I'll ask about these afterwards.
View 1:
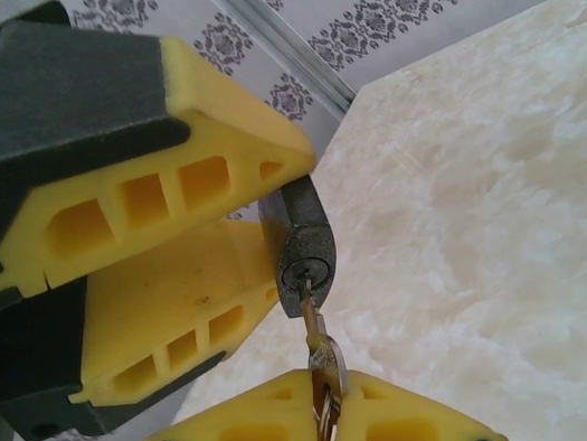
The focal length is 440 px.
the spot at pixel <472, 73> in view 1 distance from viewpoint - 19 inches
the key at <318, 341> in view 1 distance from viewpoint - 3 inches
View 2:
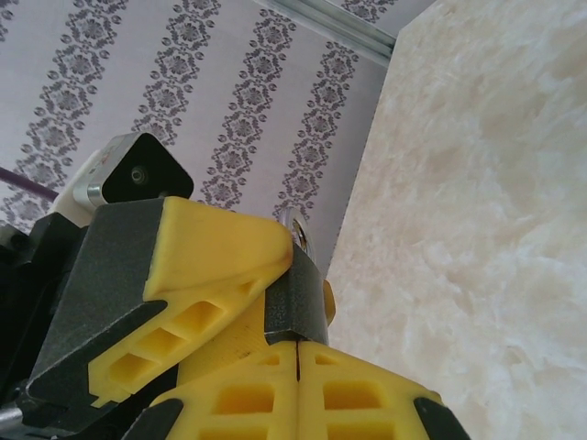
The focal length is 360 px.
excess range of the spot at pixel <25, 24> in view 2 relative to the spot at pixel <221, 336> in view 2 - 16 inches
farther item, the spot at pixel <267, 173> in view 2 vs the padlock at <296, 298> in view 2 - the spot at pixel <267, 173> in view 2
